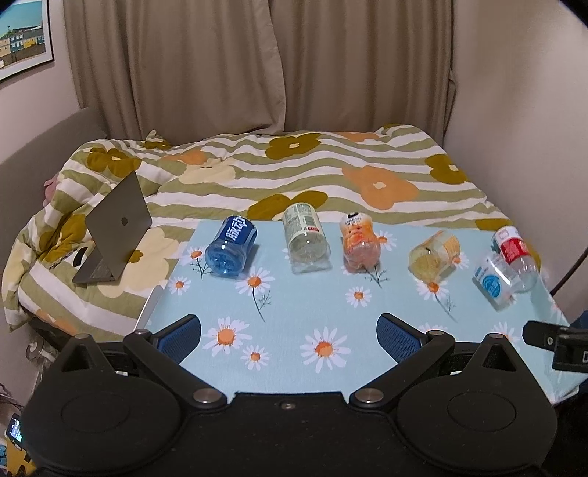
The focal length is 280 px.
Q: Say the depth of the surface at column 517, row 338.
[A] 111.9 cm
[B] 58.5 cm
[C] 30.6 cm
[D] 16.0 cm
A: [C]
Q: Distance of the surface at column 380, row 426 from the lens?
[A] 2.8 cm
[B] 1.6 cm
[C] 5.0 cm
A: [C]
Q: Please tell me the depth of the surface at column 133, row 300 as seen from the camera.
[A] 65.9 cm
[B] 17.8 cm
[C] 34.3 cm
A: [A]
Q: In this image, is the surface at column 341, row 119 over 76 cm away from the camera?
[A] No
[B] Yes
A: [B]
